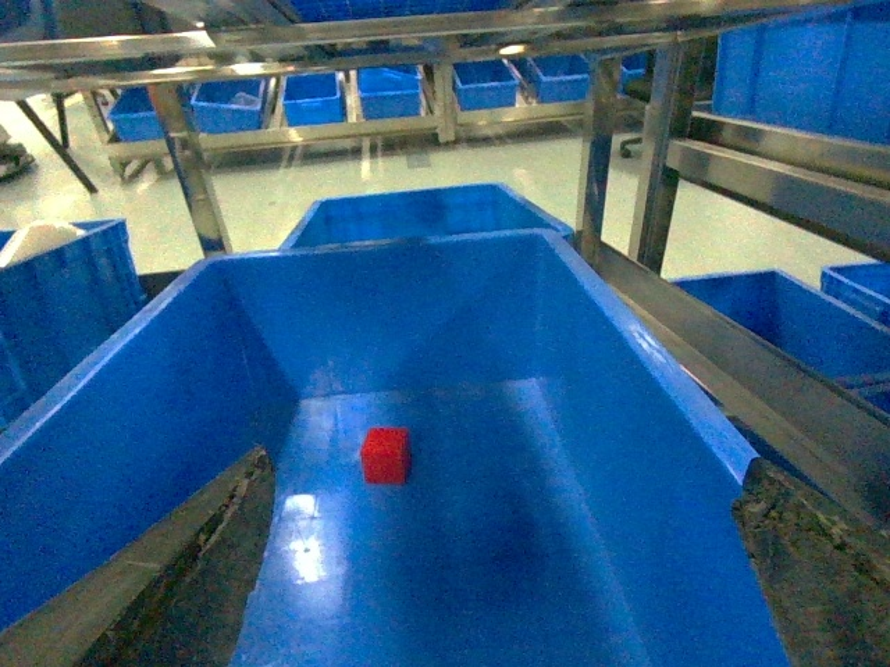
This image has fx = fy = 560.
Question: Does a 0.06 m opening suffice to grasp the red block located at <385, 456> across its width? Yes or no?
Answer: Yes.

